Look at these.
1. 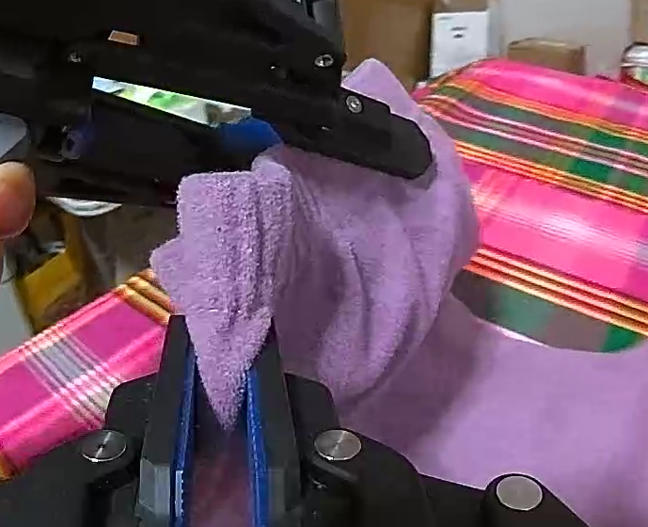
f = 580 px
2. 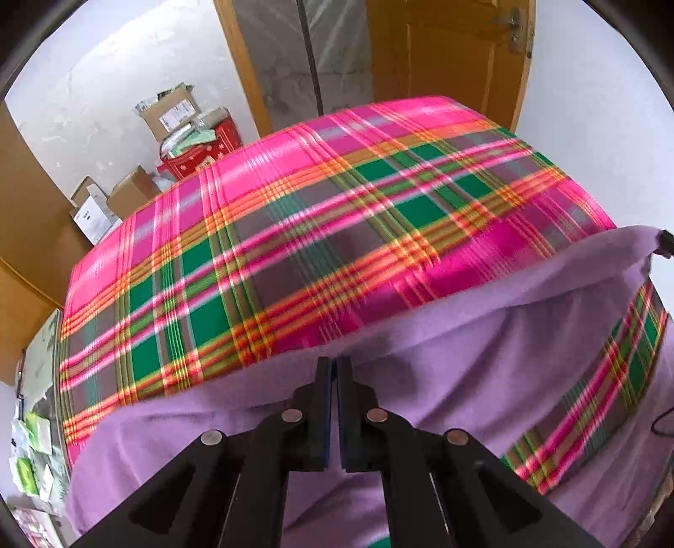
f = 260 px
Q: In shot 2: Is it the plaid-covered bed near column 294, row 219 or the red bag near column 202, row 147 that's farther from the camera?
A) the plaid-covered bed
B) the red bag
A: B
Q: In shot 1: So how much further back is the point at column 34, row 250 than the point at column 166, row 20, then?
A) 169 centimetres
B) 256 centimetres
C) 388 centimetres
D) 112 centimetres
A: D
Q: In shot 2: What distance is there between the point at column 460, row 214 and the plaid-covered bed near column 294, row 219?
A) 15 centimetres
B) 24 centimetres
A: A
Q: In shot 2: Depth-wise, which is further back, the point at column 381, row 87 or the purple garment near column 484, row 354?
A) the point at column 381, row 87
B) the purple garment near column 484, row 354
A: A
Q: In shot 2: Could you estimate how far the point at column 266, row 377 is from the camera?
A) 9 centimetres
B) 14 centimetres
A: B
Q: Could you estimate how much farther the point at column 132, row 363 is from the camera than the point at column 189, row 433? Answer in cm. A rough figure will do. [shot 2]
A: 4 centimetres.
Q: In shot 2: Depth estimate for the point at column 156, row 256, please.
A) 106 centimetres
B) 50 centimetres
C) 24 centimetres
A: C
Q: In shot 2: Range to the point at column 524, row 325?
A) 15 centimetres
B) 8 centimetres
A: A
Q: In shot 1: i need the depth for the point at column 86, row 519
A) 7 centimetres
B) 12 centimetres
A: A
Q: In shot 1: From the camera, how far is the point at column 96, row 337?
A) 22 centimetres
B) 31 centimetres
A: B
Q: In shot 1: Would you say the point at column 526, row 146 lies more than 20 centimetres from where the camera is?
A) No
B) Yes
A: B
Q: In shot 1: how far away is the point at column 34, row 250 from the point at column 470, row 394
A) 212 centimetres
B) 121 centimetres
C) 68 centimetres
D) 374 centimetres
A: B
